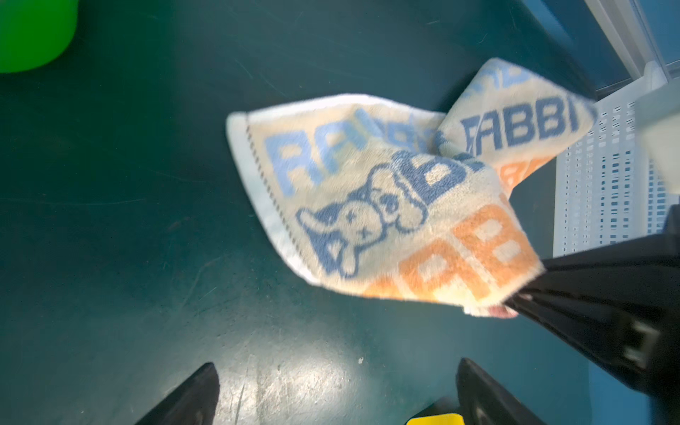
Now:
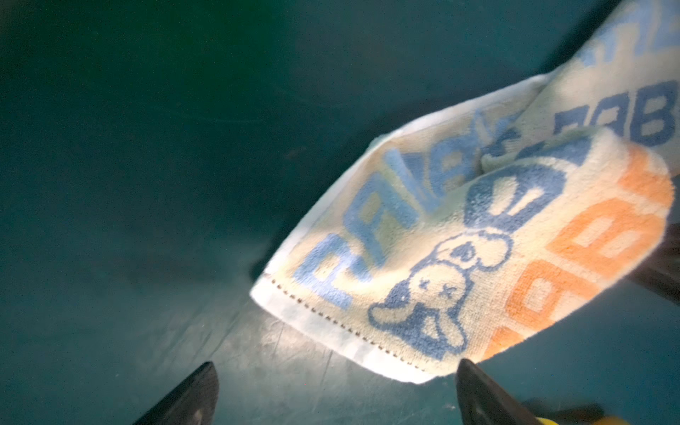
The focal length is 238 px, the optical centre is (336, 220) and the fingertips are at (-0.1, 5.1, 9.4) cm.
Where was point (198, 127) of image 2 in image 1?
[67, 212]
